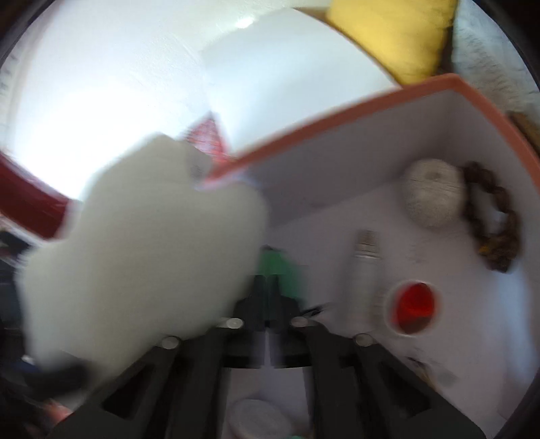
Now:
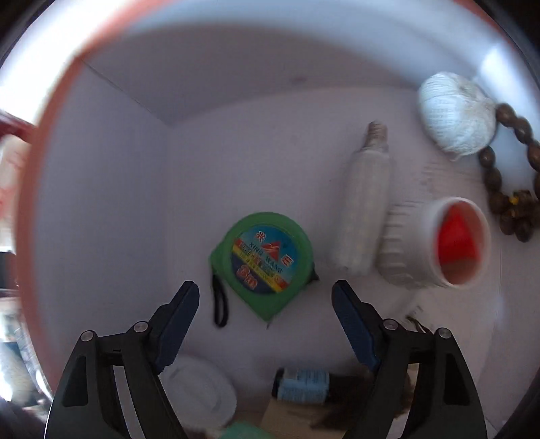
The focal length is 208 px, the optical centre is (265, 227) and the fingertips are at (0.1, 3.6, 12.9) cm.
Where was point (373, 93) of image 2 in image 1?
[368, 196]
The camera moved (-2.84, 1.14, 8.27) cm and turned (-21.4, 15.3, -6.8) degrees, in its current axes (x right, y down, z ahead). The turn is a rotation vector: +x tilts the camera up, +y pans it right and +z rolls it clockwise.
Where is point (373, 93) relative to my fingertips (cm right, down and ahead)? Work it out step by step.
In image 1: (368, 196)
Lens distortion: too large to triangulate
Depth ≈ 14.4 cm
Right of the camera ≈ 10.0 cm
Down from the camera ≈ -12.5 cm
Offset = (right, down, depth) - fingertips = (10.0, -12.5, 14.4) - (0.1, 3.6, 12.9) = (9.9, -16.1, 1.5) cm
Would closing now pinch that exact spot? no
